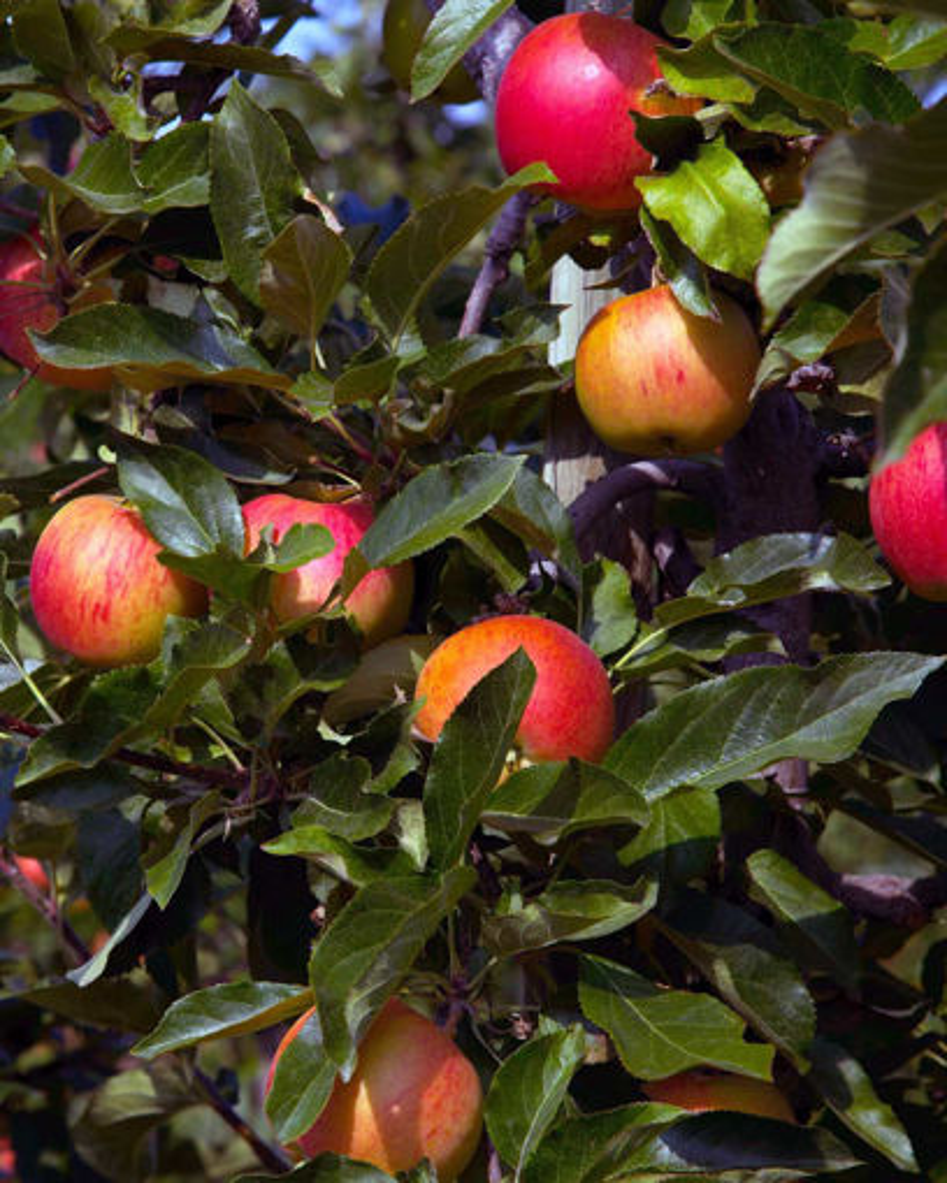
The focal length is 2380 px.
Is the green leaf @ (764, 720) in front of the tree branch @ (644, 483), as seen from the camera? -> yes
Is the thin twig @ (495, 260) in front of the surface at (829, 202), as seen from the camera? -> no
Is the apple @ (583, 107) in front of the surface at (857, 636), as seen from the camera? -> yes
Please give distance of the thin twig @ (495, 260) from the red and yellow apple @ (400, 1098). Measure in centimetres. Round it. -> Around 34 cm, point to point.
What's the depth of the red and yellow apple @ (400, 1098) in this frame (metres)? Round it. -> Around 0.77 m.
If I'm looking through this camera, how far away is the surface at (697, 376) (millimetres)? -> I'd say 866 mm.
